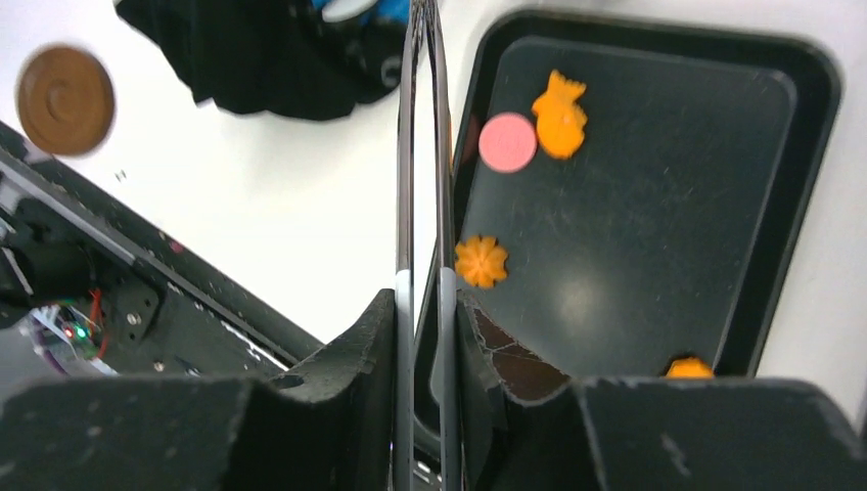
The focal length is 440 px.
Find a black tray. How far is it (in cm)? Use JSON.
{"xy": [645, 227], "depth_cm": 33.4}
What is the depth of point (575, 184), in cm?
34.3
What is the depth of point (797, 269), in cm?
31.4
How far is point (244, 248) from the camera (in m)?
0.414
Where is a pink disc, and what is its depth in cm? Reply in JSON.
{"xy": [507, 138], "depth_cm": 34.7}
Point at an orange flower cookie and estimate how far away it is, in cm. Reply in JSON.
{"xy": [480, 265], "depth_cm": 35.6}
